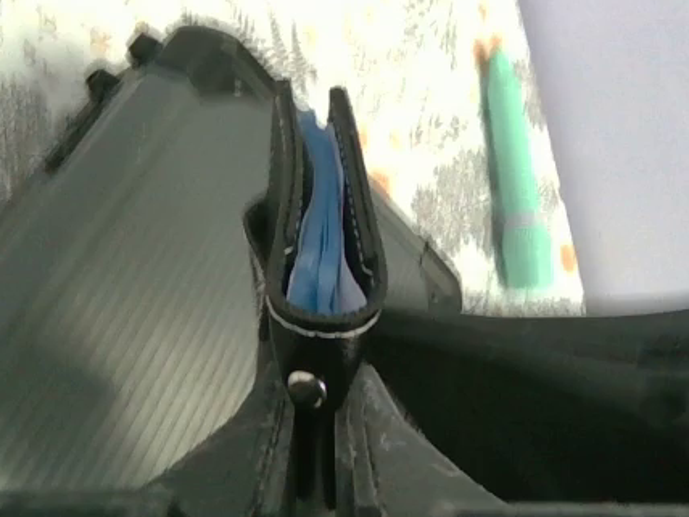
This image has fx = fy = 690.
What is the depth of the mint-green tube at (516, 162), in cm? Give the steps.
Physical span: about 22.2 cm
Edges: (507, 59), (529, 288)
Span in pixels = sqrt((529 - 507)^2 + (288 - 59)^2) = 230 px
Depth = focal length * physical span / span in pixels = 690 * 22.2 / 230 = 66.6 cm
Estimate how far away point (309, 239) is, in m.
0.115
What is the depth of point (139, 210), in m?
0.252
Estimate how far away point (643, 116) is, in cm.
72.4
